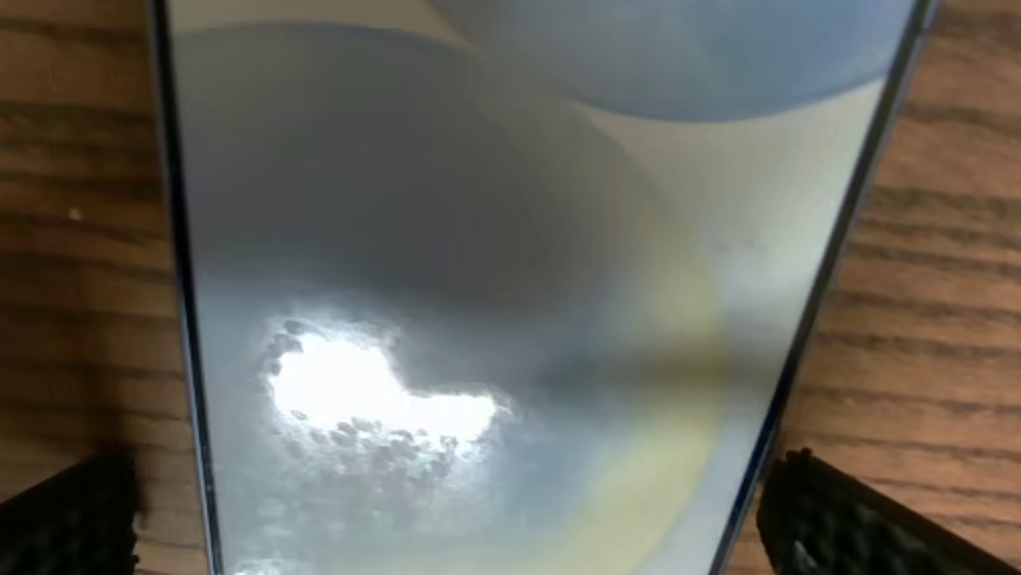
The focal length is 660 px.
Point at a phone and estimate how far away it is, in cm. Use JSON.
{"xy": [527, 107], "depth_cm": 7.2}
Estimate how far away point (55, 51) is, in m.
0.07
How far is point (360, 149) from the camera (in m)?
0.07
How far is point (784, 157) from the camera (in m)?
0.07
